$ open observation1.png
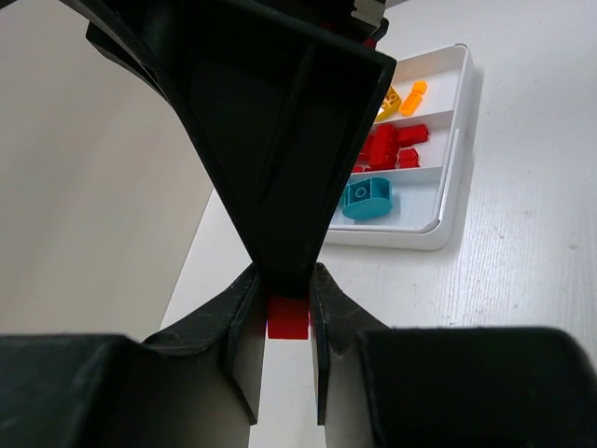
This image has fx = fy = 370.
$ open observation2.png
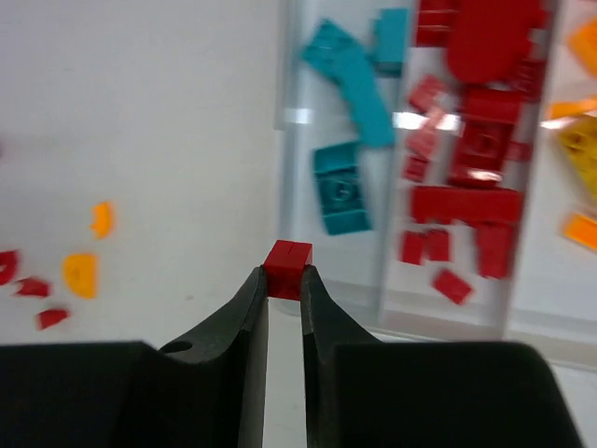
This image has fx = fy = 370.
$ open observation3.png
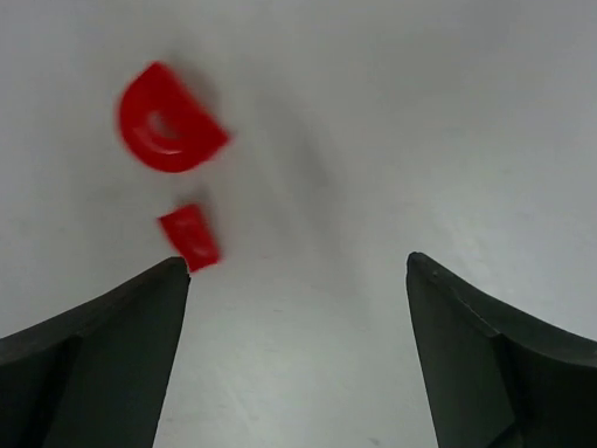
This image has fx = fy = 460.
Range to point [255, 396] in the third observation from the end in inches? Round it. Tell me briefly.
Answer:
Looks like 4 in.
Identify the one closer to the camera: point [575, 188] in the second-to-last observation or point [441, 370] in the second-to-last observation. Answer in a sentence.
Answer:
It's point [441, 370] in the second-to-last observation.
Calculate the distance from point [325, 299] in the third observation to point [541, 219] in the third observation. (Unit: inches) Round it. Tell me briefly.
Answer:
~4 in
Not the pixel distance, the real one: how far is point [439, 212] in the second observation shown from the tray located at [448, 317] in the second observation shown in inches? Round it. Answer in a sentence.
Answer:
They're about 4 in apart.
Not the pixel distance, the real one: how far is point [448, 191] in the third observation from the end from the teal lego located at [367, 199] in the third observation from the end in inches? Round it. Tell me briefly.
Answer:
Best guess: 4 in.
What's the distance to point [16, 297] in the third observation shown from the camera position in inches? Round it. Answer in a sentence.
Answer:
Its depth is about 10 in.
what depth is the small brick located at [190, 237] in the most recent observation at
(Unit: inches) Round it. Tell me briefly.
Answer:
Maybe 9 in.
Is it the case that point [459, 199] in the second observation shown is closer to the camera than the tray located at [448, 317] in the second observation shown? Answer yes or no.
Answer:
yes
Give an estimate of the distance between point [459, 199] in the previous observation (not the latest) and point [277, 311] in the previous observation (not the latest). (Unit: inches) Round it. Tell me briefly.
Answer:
Around 7 in.
